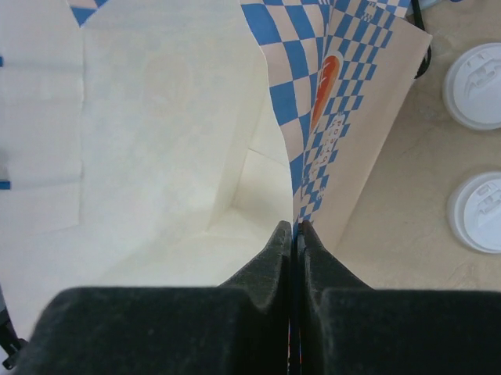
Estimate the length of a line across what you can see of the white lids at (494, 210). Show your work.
True size ~ 8.7 cm
Edge pixels: (494, 172), (494, 252)
Size in the image = 252 - 172 = 80 px
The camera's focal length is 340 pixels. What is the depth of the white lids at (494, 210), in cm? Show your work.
Distance = focal length * true size / size in the image = 340 * 8.7 / 80 = 37.0 cm
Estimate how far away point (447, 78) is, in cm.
37.4
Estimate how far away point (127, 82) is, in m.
0.237
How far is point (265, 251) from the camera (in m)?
0.106
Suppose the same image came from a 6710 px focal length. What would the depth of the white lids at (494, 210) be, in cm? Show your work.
Distance = focal length * true size / size in the image = 6710 * 8.7 / 80 = 729.7 cm
